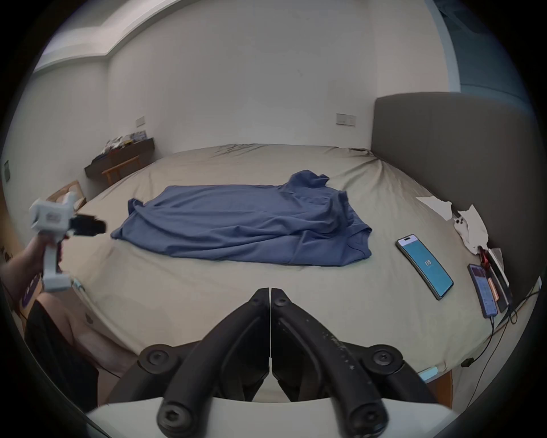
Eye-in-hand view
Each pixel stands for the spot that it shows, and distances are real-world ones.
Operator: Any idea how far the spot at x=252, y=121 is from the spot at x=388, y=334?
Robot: Close to 150.4cm.
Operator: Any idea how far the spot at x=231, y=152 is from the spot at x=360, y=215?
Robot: Close to 98.3cm.
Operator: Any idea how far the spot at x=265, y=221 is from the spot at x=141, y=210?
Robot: Close to 40.1cm.
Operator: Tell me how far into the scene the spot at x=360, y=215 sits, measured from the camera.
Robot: About 38.6cm.
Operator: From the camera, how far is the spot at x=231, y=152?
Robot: Close to 107.0cm.
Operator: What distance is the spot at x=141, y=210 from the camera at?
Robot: Around 39.7cm.
